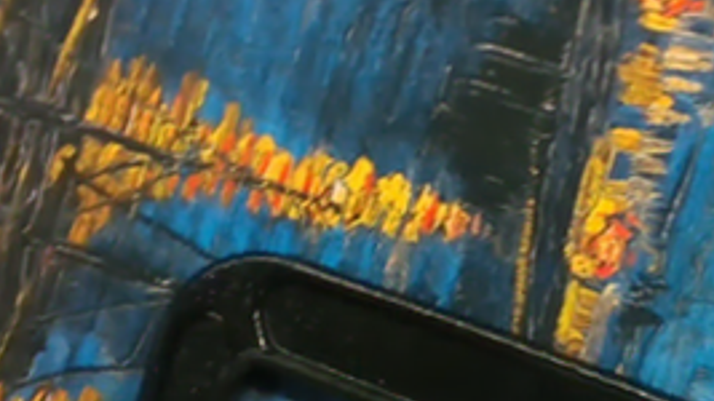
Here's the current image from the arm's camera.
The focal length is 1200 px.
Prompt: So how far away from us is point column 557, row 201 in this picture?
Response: 45.9 centimetres

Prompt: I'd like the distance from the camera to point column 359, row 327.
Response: 47.0 centimetres

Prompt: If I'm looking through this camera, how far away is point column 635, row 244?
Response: 45.2 centimetres

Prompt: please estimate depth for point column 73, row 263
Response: 51.4 centimetres

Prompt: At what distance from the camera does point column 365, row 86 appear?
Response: 47.9 centimetres

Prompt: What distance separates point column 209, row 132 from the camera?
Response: 49.7 centimetres

